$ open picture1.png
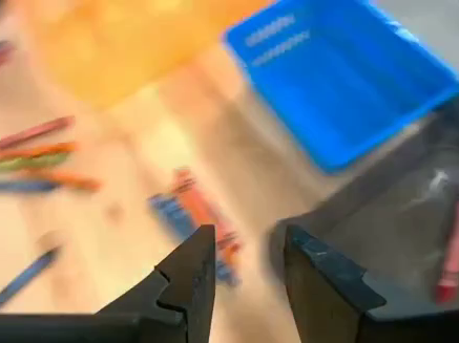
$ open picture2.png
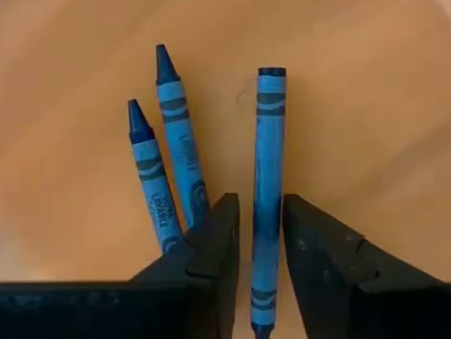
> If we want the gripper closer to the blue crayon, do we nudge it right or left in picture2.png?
left
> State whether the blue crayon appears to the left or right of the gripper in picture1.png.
left
